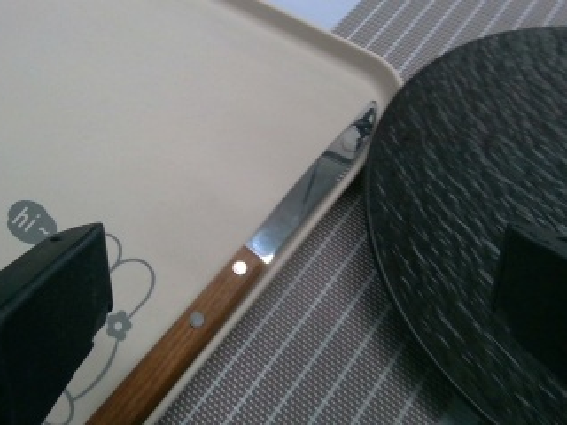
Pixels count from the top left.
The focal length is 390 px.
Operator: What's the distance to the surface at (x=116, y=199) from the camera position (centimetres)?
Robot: 18.6 cm
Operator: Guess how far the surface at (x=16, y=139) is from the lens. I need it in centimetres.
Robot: 20.1 cm
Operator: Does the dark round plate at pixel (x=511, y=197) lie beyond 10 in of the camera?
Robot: no
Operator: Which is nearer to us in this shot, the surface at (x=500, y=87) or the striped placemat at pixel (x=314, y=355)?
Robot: the striped placemat at pixel (x=314, y=355)
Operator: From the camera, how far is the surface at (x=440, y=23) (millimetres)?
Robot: 238 mm
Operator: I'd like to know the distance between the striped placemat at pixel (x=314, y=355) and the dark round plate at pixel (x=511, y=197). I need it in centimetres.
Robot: 11.0 cm
